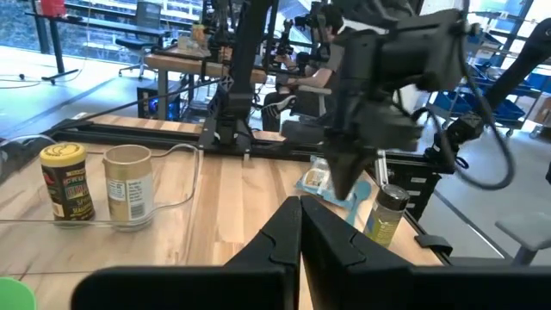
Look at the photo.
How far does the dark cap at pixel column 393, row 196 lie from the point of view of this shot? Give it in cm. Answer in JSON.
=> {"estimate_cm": 41.1}
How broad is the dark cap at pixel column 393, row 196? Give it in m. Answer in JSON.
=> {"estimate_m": 0.041}
